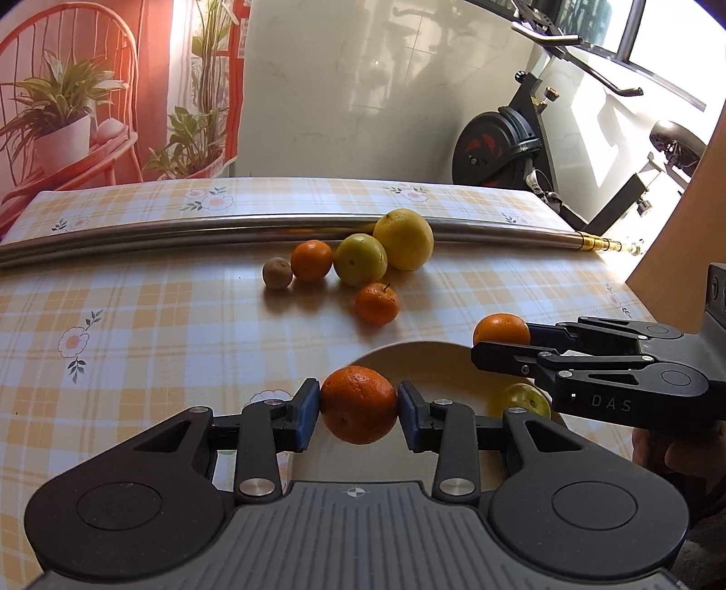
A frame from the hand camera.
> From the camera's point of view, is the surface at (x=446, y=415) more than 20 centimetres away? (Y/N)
N
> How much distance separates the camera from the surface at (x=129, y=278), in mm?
255 millimetres
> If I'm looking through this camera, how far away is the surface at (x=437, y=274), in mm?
337 millimetres
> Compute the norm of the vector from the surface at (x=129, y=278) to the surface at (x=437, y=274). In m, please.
0.297 metres
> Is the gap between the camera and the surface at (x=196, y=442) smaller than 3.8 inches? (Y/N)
Y
